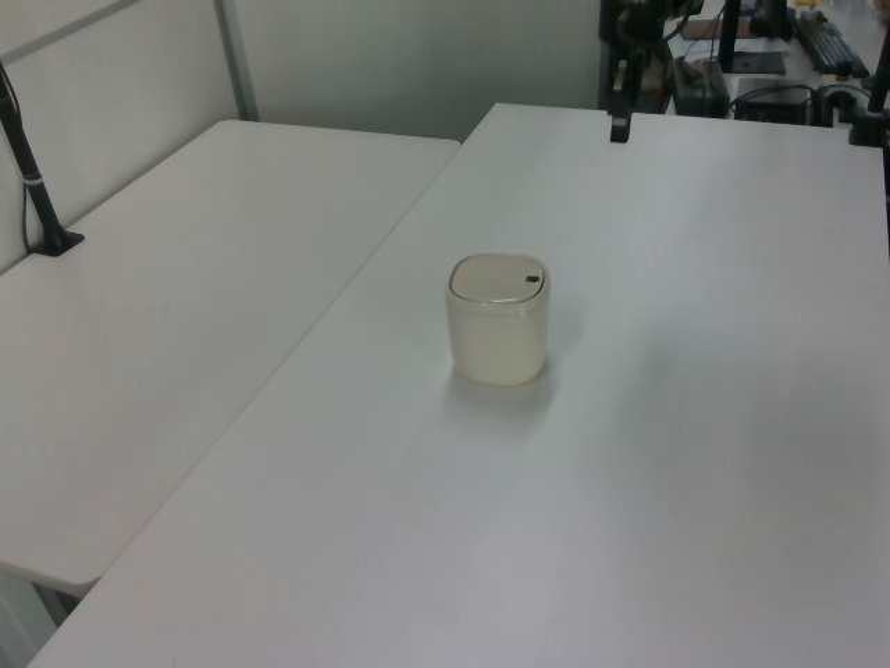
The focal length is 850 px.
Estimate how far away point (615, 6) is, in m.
0.941
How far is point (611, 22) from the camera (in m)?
0.954
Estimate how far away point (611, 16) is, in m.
0.951
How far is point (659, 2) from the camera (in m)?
0.949
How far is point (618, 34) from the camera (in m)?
0.955
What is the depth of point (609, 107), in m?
1.004
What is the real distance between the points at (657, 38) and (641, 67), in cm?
3.7
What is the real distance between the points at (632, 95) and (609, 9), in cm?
10.8
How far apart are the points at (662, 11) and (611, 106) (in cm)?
11.6
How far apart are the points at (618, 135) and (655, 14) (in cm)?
15.5
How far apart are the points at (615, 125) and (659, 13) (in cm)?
14.4
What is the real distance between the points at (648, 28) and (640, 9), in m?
0.025
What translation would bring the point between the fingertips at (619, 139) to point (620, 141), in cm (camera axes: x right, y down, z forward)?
0.0, 0.3, -0.7
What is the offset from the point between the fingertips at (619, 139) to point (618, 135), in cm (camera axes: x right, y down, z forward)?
-0.5, -0.1, -1.6
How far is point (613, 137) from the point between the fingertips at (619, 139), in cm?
1.7
